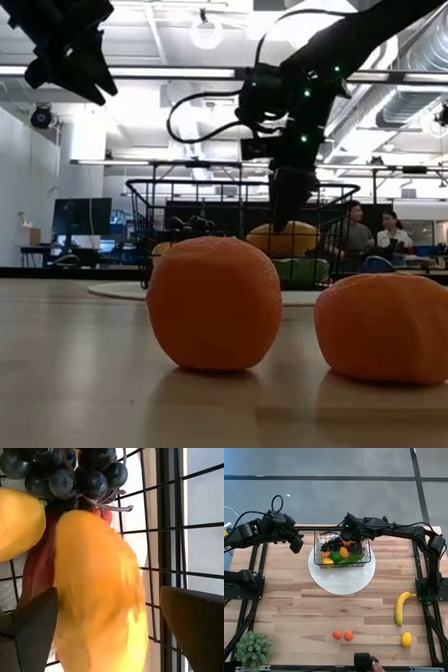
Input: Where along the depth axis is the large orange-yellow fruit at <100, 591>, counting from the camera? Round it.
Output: 10 cm.
